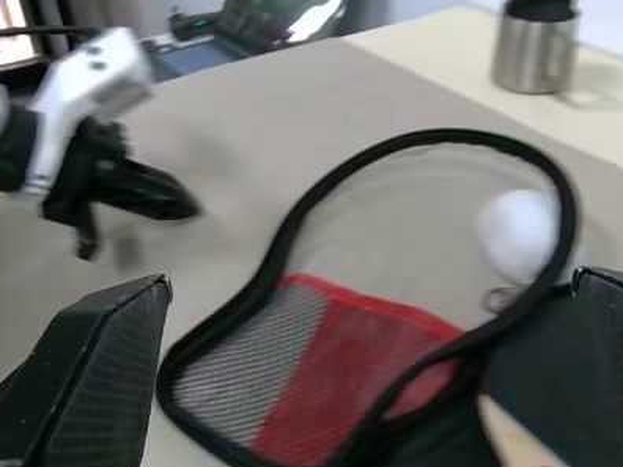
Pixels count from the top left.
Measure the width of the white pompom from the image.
Approximately 2.0in.
